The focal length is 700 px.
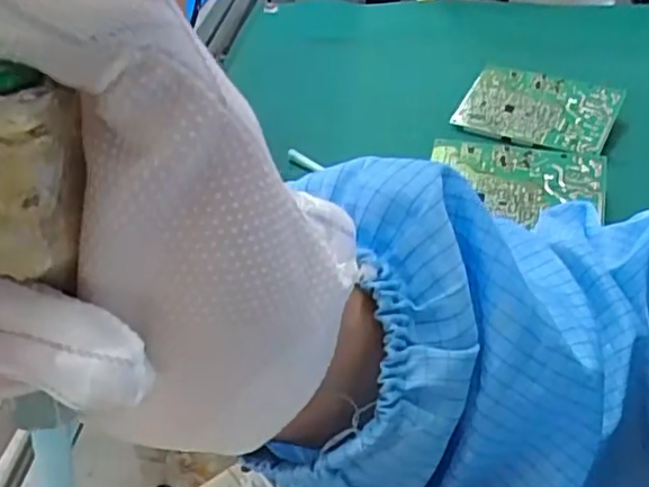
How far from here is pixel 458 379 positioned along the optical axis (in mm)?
174

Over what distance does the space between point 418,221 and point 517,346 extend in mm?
44

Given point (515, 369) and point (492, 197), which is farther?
point (492, 197)

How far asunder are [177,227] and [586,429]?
13.8 cm

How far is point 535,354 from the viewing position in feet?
0.611

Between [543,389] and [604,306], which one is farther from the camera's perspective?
[604,306]

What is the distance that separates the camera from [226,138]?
0.410 ft

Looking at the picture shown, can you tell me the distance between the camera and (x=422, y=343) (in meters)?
0.177

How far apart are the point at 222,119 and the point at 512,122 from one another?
0.555m

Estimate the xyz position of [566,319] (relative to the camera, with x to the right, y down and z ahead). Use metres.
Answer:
(0.074, 0.024, 0.210)

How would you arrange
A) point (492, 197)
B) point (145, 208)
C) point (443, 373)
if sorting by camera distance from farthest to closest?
point (492, 197) → point (443, 373) → point (145, 208)

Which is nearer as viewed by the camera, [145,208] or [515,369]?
[145,208]

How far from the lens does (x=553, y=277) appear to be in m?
0.232

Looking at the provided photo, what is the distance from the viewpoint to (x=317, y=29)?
885 millimetres

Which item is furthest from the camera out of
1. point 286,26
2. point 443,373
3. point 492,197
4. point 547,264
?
point 286,26

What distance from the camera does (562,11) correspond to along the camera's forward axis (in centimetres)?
86.6

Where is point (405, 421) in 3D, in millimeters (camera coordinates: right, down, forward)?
(20, 44, 174)

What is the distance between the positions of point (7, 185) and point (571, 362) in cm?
14.6

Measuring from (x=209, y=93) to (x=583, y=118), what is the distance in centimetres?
57.3

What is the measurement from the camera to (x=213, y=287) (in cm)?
13.5

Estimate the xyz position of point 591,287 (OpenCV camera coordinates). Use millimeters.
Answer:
(100, 17, 256)

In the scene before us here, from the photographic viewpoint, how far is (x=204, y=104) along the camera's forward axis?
11.9 cm

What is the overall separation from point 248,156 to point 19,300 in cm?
4.7
